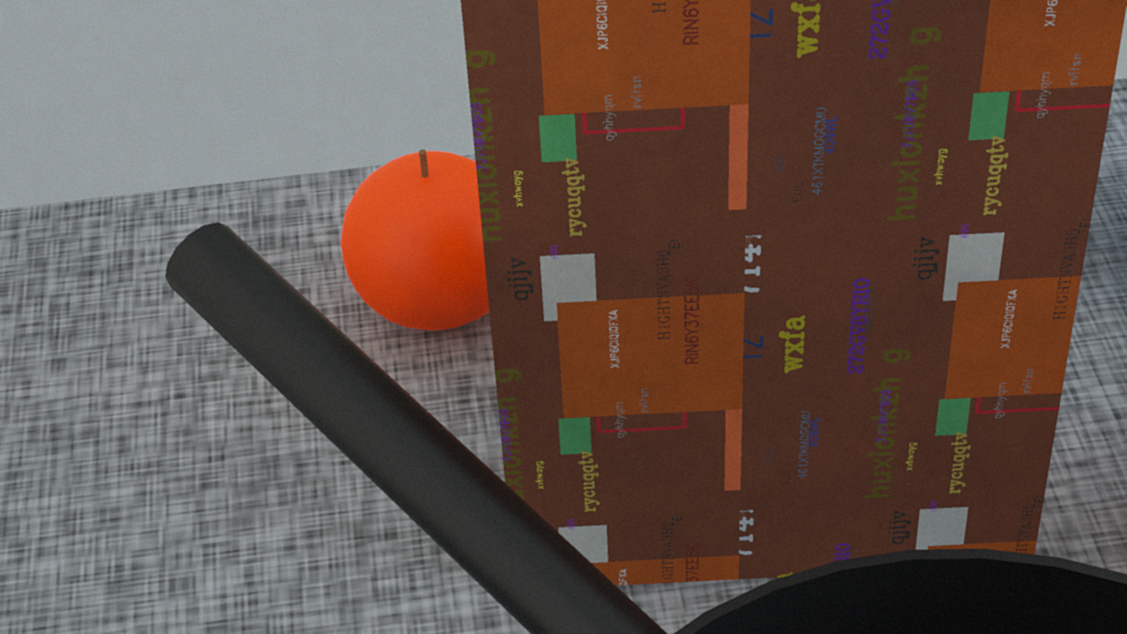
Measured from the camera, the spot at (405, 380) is 708 mm away.
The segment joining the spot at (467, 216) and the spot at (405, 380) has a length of 62 mm.
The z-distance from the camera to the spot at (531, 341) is 567 mm.
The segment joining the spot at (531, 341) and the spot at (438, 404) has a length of 138 mm.
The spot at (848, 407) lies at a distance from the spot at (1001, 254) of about 66 mm.
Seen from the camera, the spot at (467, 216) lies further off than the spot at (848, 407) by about 102 mm.
